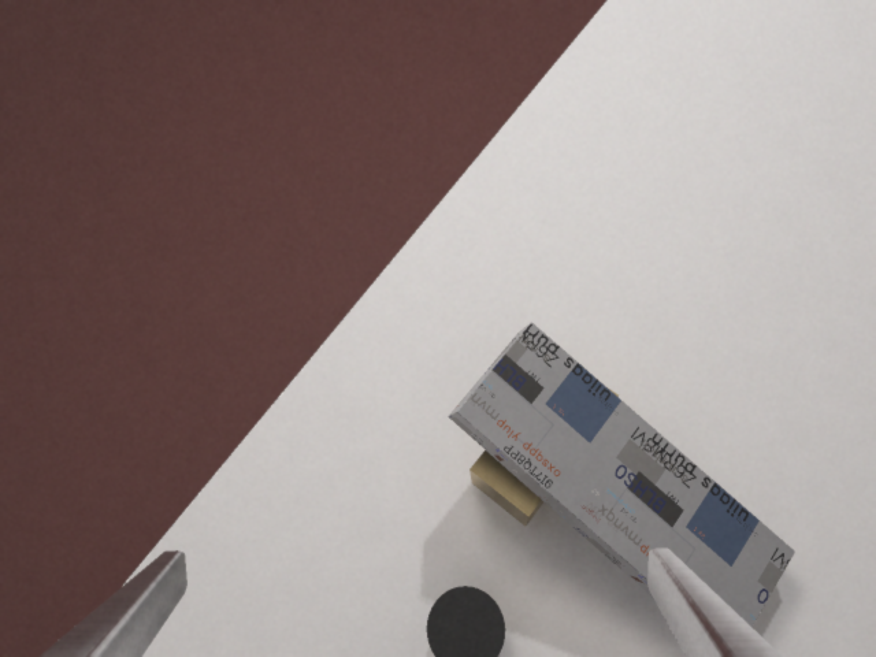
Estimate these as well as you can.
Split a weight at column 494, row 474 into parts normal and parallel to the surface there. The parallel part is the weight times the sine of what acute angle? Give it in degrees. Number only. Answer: 0
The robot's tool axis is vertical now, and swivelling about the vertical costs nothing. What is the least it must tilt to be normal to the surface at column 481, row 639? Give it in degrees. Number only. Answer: 0
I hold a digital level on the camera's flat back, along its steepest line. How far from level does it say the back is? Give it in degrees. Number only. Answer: 26
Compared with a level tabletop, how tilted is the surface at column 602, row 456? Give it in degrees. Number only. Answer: 19
